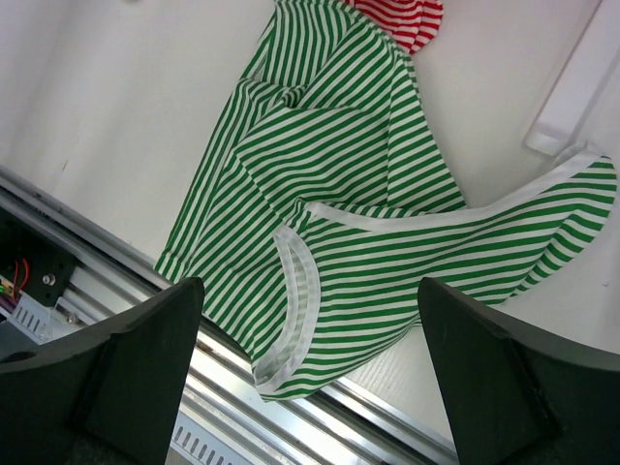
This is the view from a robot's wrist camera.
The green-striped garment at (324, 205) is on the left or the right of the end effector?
Right
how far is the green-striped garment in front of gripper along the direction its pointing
Roughly 6.3in
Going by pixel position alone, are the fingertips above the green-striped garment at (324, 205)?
No
